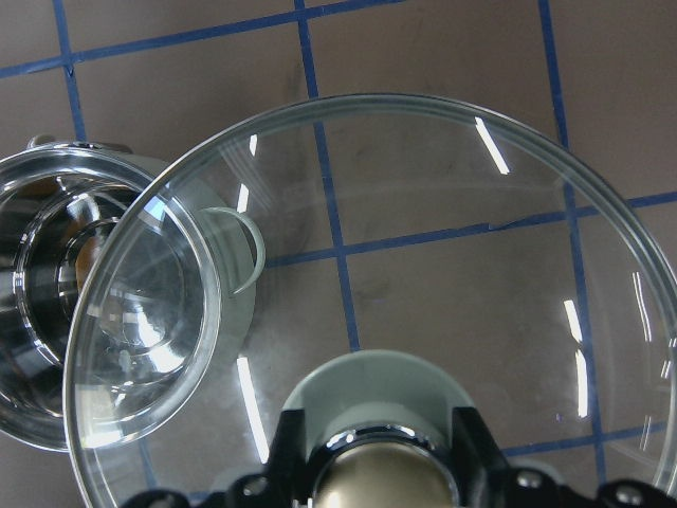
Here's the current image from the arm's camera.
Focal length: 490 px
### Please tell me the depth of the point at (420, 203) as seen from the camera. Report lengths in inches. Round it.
19 inches

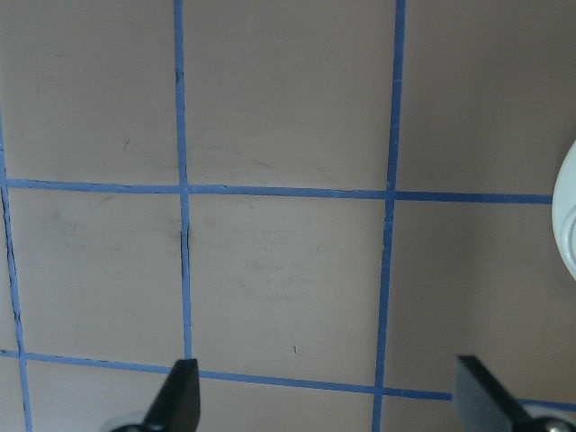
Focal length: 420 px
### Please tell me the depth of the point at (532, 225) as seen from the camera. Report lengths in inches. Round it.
17 inches

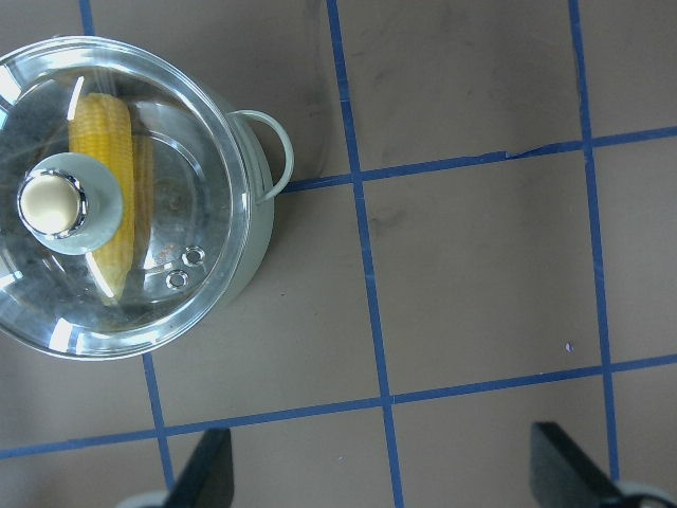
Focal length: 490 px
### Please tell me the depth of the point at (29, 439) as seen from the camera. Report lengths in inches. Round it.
21 inches

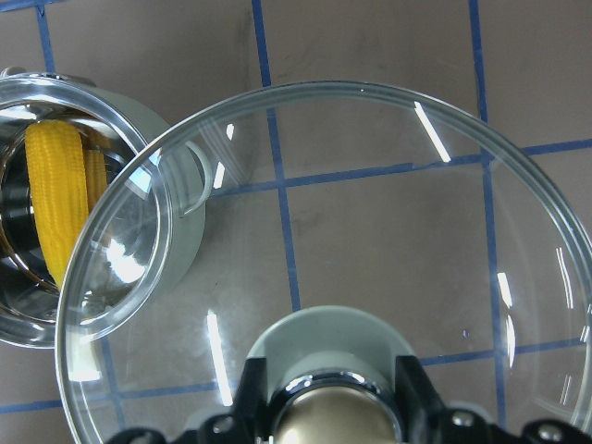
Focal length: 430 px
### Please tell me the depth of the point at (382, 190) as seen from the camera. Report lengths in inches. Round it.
19 inches

